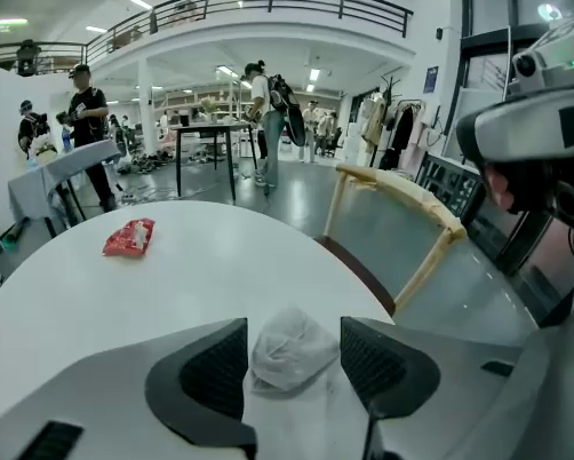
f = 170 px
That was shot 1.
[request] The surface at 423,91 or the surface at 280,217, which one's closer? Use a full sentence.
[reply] Between the surface at 280,217 and the surface at 423,91, the one closer to the camera is the surface at 280,217.
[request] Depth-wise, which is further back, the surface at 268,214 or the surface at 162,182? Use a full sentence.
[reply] Looking at the surface at 268,214 and the surface at 162,182, the one further back is the surface at 162,182.
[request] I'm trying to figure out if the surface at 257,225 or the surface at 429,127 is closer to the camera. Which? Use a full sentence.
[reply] Of the surface at 257,225 and the surface at 429,127, the one in front from the camera's view is the surface at 257,225.
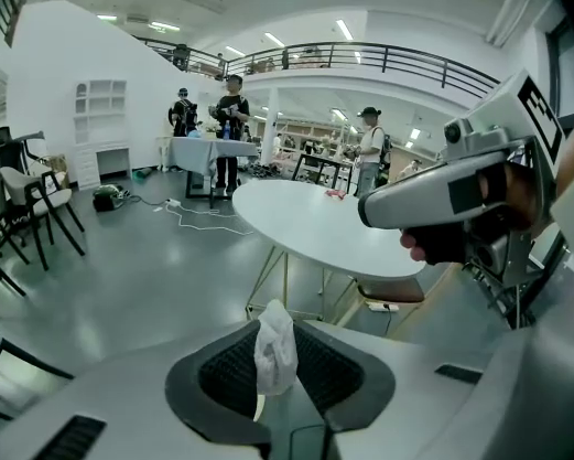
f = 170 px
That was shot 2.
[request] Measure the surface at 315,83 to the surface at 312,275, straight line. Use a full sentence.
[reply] Taking depth into account, the surface at 315,83 and the surface at 312,275 are 4.79 m apart.
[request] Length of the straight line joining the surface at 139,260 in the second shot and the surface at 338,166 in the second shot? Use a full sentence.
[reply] The actual distance between the surface at 139,260 in the second shot and the surface at 338,166 in the second shot is close to 2.37 m.
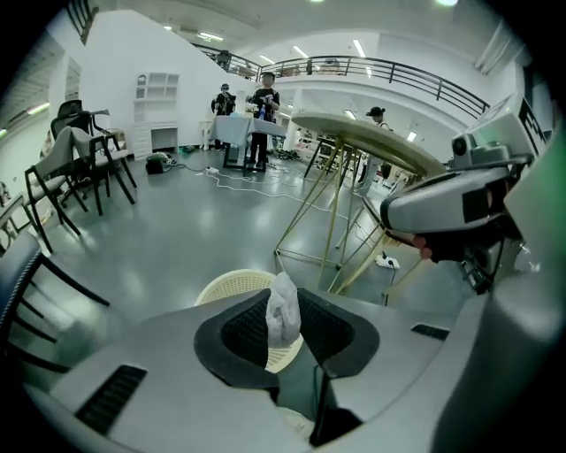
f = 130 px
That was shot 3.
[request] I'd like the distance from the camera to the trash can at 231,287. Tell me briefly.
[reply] The depth of the trash can at 231,287 is 0.39 m.
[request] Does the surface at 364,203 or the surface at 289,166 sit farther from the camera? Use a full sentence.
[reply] Of the two, the surface at 364,203 and the surface at 289,166, the farther is the surface at 289,166.
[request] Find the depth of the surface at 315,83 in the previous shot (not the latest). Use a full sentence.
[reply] The distance from the camera to the surface at 315,83 in the previous shot (not the latest) is 3.56 m.
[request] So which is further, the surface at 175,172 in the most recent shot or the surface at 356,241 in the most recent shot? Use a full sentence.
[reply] Of the surface at 175,172 in the most recent shot and the surface at 356,241 in the most recent shot, the more distant from the viewpoint is the surface at 175,172 in the most recent shot.
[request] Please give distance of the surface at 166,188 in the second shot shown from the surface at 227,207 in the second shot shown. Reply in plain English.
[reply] Straight-line distance, the surface at 166,188 in the second shot shown to the surface at 227,207 in the second shot shown: 1.23 m.
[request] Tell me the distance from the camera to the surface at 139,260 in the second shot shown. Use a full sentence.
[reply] The depth of the surface at 139,260 in the second shot shown is 0.97 m.
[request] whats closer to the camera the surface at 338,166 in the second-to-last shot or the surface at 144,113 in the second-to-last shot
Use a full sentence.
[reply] For the surface at 338,166 in the second-to-last shot versus the surface at 144,113 in the second-to-last shot, closer to the camera is the surface at 338,166 in the second-to-last shot.
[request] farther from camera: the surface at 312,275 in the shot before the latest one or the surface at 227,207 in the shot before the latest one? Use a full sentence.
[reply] Ranking the surface at 312,275 in the shot before the latest one and the surface at 227,207 in the shot before the latest one by depth, the farther comes out as the surface at 227,207 in the shot before the latest one.
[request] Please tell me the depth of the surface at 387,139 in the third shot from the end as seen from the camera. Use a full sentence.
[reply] The z-distance from the camera to the surface at 387,139 in the third shot from the end is 2.80 m.
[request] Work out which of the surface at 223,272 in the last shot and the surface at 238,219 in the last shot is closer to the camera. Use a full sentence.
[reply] From the camera's viewpoint, the closer of the surface at 223,272 in the last shot and the surface at 238,219 in the last shot is the surface at 223,272 in the last shot.
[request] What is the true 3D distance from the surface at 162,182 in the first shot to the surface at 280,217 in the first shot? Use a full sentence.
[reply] Taking depth into account, the surface at 162,182 in the first shot and the surface at 280,217 in the first shot are 2.08 m apart.
